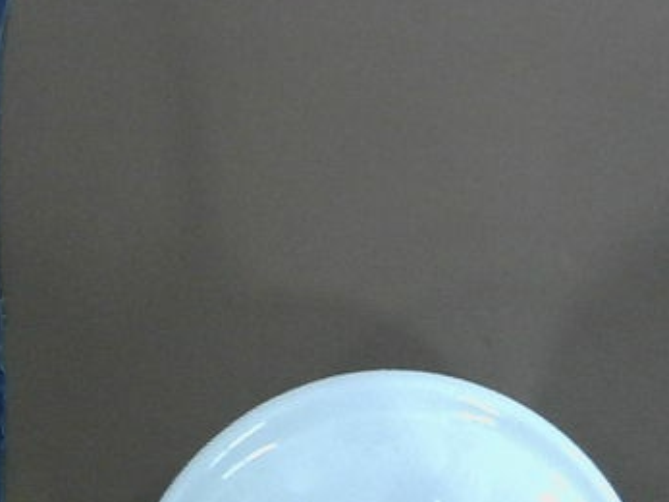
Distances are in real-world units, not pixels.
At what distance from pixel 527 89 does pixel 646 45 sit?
0.031 meters

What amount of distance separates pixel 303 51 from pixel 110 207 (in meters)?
0.058

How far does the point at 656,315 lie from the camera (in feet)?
0.722

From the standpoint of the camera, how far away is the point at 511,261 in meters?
0.220

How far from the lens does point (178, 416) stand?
22.5 centimetres

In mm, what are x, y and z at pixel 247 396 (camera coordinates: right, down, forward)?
(-20, 34, 223)

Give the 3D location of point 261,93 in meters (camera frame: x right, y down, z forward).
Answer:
(-0.017, -0.036, 0.220)

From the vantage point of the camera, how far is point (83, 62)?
223mm

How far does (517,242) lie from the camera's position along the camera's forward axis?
0.721 ft

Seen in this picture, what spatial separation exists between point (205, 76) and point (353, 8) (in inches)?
1.49

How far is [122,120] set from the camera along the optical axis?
0.733 feet

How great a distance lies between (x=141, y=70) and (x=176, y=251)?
43 millimetres

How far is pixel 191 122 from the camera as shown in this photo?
221mm

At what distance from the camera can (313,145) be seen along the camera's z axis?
0.722ft

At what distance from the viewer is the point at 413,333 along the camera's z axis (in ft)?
0.723

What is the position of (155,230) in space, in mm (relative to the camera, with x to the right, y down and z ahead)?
(-42, -5, 226)

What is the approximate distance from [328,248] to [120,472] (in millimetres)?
70

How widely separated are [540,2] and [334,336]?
0.093 m
